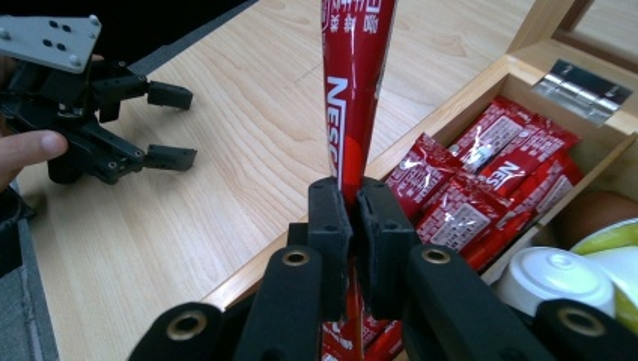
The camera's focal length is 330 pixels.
If this image loads line by line from the bottom up, which of the shiny metal hinge @ <583, 83> or the packets @ <482, 188> appears on screen first?
Answer: the packets
Exchanging the shiny metal hinge @ <583, 83> with the packets @ <482, 188>, does the shiny metal hinge @ <583, 83> travel toward the image's right or left side?
Answer: left
Reading the photo row by row from the top, which of the packets @ <482, 188> or the shiny metal hinge @ <583, 83> would you reach first?
Answer: the shiny metal hinge
If I poke the right side of the shiny metal hinge @ <583, 83>, as seen in the image, does it move closer to the packets @ <482, 188>?
Answer: yes
To get the box @ <482, 83> out of the picture by the shortest sideways route, do I slide it left or right?
Answer: right
